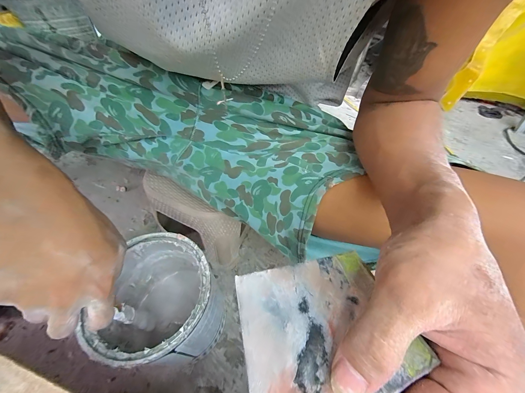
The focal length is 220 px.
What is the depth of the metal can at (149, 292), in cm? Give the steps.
Edge pixels: (80, 313), (224, 312)
Physical size ≈ 23.4 cm
Size in pixels = √((224 - 80)² + (313 - 312)²) = 144 px
Distance from the camera = focal length · physical size / size in pixels = 220 · 23.4 / 144 = 35.8 cm
